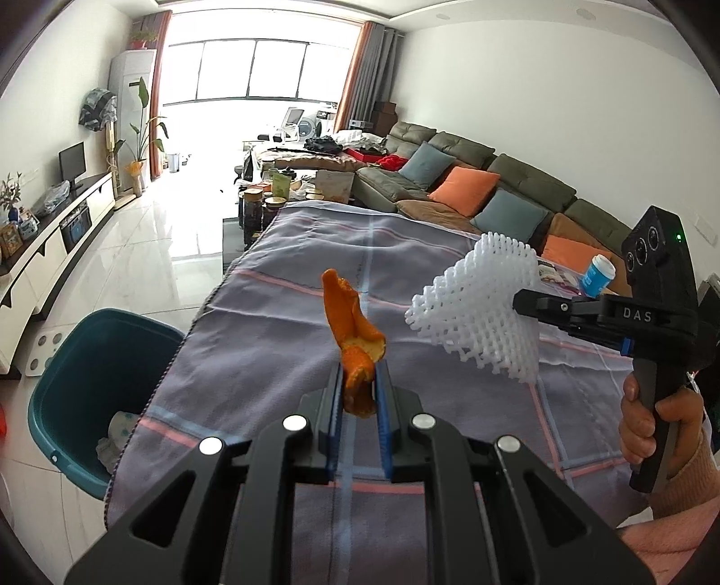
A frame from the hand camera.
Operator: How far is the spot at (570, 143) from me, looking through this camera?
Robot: The spot at (570, 143) sits about 1280 millimeters away.
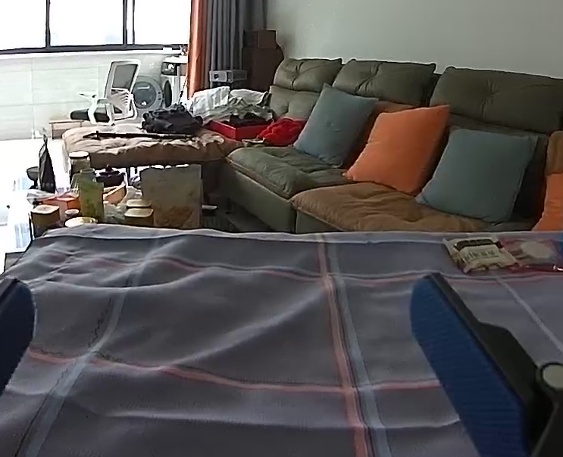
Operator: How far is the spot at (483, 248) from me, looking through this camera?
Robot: The spot at (483, 248) sits about 444 millimeters away.
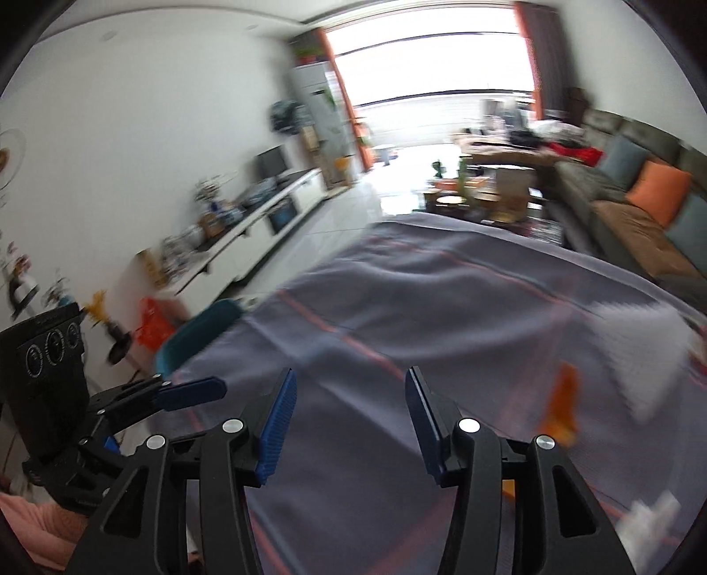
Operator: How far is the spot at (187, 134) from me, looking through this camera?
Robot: The spot at (187, 134) sits about 1570 millimeters away.
